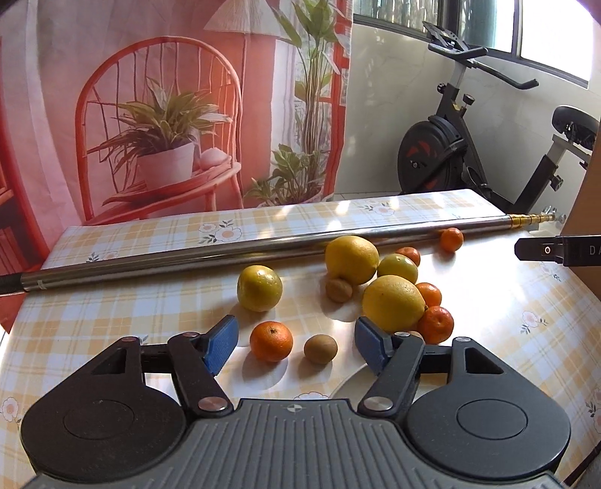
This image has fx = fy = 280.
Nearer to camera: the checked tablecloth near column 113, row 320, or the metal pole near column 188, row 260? the checked tablecloth
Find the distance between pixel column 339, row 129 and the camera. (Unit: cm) 97.4 cm
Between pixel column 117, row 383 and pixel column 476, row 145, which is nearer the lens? pixel column 117, row 383
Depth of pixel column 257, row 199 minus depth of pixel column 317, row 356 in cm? 61.3 cm
